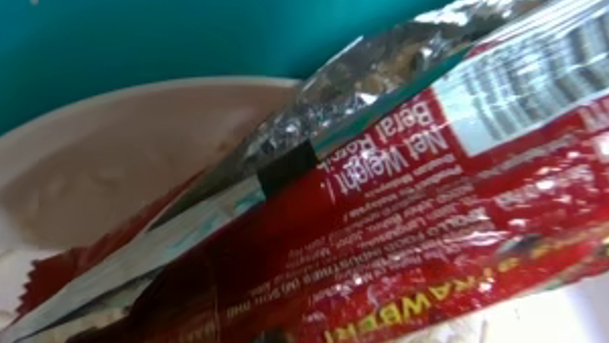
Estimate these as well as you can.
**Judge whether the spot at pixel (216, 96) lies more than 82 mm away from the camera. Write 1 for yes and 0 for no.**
1

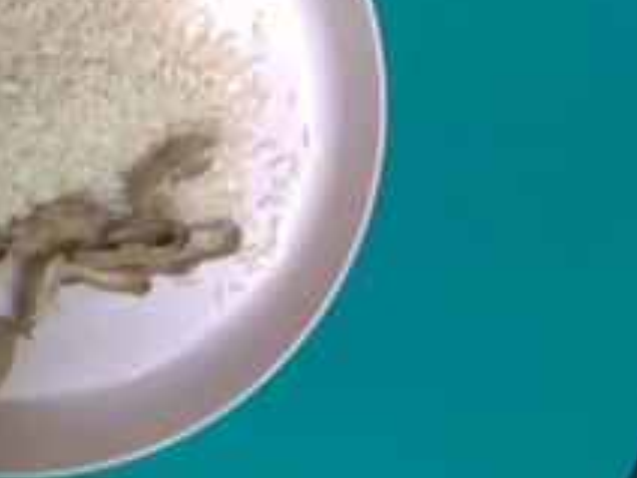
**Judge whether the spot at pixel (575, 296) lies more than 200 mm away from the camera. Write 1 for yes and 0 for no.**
1

